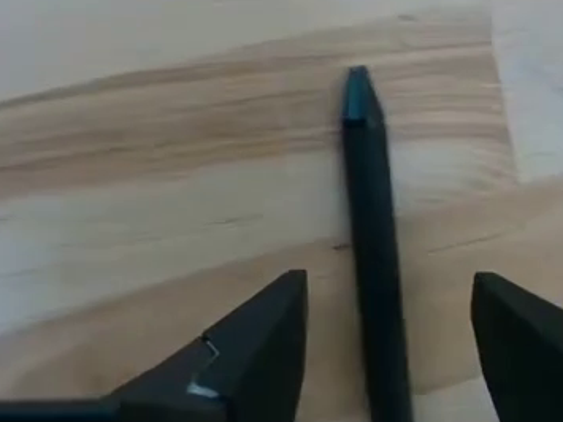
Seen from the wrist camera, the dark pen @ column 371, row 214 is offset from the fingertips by 0.004 meters to the left.
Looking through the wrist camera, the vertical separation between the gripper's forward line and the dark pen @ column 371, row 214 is 0.014 meters up.
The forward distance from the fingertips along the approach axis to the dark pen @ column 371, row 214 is 0.010 meters.
